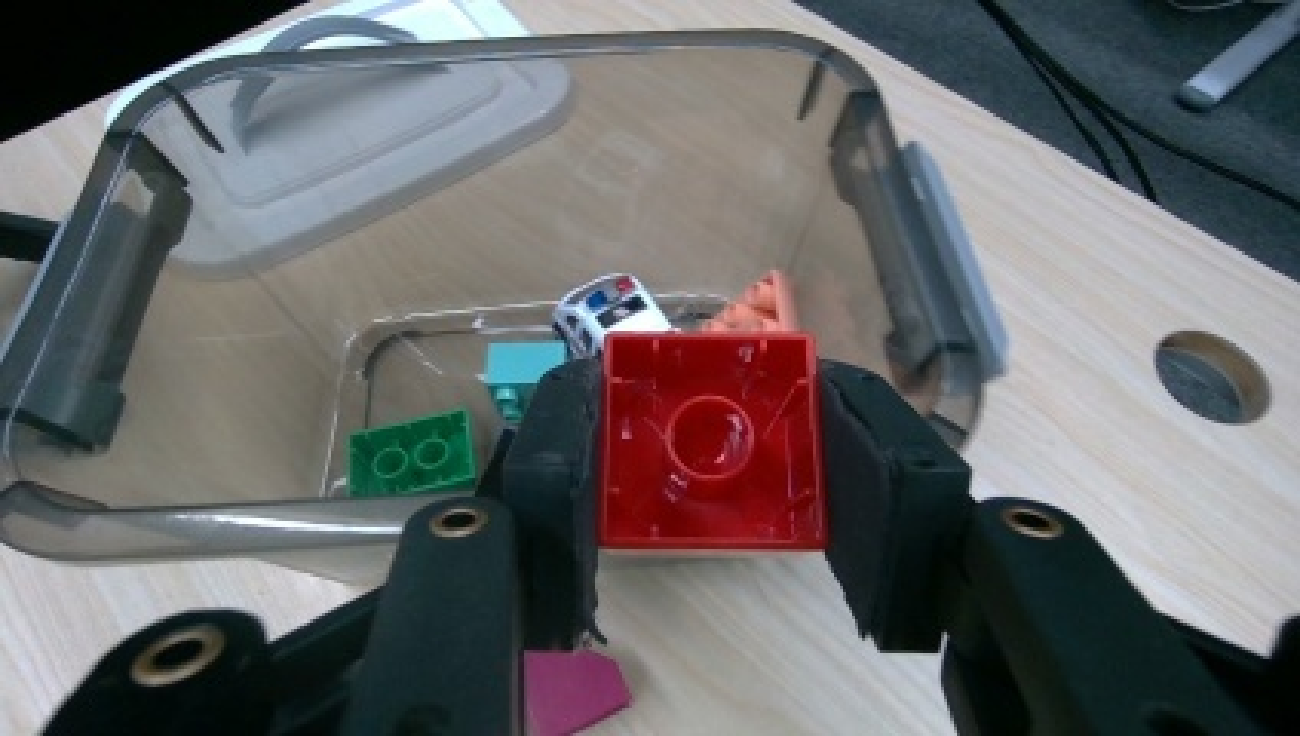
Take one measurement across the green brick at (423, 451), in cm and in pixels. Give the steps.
True span ≈ 4.8 cm
Endpoints: (348, 458), (473, 448)
Span in the image = √((473 − 348)² + (458 − 448)²) = 125 px
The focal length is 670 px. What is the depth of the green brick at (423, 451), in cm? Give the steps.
Distance = focal length × true span / span in the image = 670 × 4.8 / 125 = 25.7 cm
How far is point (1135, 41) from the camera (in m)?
1.435
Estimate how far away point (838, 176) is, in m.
0.220
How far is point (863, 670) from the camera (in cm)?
24.5
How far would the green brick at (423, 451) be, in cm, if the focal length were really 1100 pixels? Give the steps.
Distance = focal length × true span / span in the image = 1100 × 4.8 / 125 = 42.2 cm
